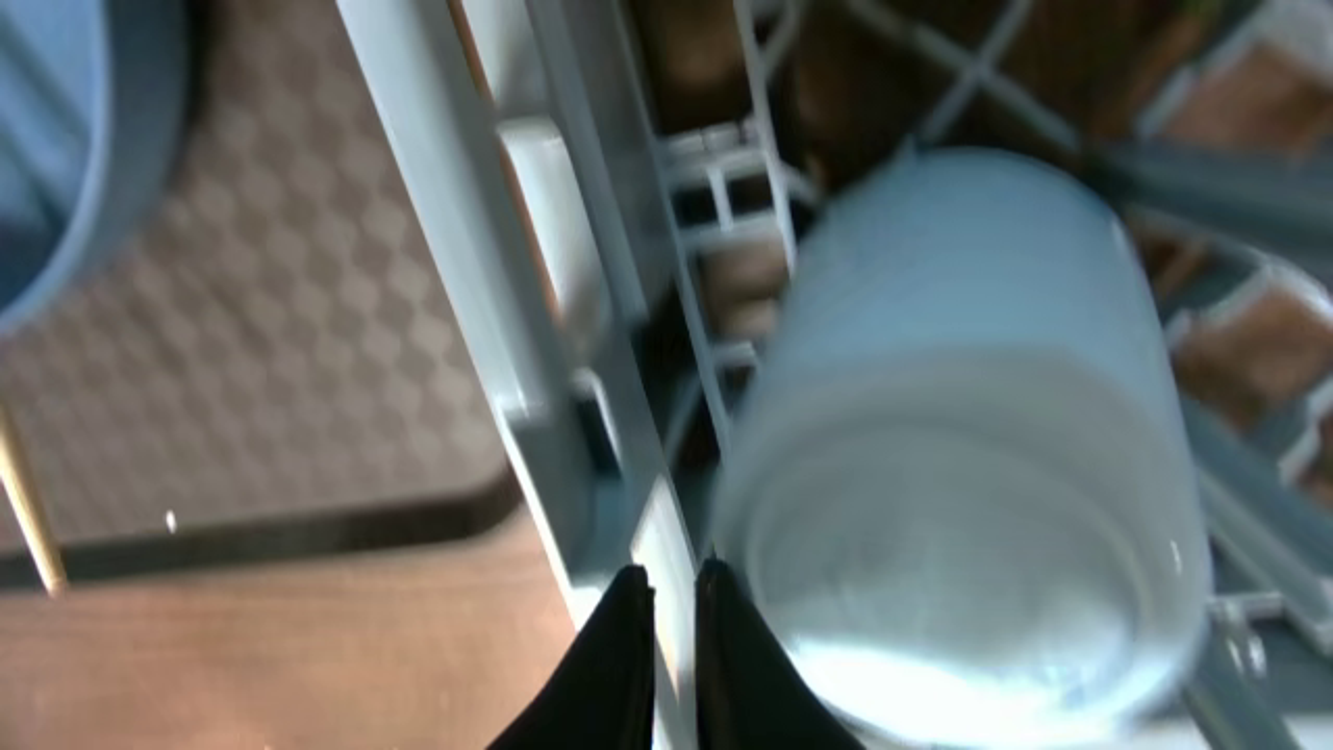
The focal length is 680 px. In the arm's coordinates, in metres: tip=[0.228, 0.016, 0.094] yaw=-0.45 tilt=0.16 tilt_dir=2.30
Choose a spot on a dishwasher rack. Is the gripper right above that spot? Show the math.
Dishwasher rack: pixel (598, 409)
Spot straight below the gripper: (714, 380)
Gap right in the image ≈ -0.015 m
Gap up in the image ≈ 0.018 m (as if seen from straight overhead; perspective puts the point's pixel below the landing spot)
Image right, in the arm's axes = (cos(yaw), sin(yaw)) = (cos(-0.45), sin(-0.45)) = (0.900, -0.435)
Image up, in the arm's axes = (-sin(yaw), cos(yaw)) = (0.435, 0.900)
Move = gap right × image right + gap up × image up = -0.015 × (0.900, -0.435) + 0.018 × (0.435, 0.900) = (-0.006, 0.023) m
Goal = tip + move = (0.228, 0.016) + (-0.006, 0.023) = (0.222, 0.039) m
Distance to move = √((-0.006)² + 0.023²) = 0.024 m
Lined up (within 0.02 m)? 0.024 ≥ 0.02, so no
